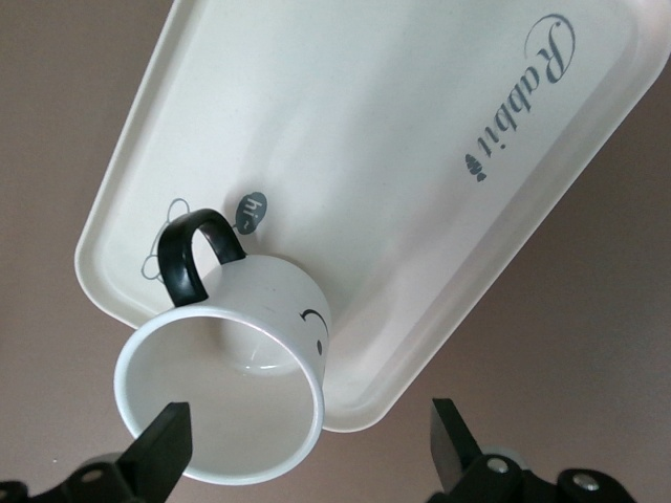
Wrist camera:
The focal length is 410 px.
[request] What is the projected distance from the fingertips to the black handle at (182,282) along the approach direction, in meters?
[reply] Looks like 0.014 m.
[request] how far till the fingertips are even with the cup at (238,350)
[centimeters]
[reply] About 10.2 cm, forward only.
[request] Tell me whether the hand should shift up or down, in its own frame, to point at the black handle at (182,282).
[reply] It's up.
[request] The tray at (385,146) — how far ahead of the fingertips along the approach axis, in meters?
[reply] It's 0.071 m.
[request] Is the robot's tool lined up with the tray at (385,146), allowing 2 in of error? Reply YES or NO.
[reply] NO.
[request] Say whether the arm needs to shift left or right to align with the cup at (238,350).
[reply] Left, that's it.
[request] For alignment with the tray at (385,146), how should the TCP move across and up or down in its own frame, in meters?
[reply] You'd move 0.036 m right and 0.117 m up.
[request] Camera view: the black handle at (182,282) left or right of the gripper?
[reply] My answer: left.
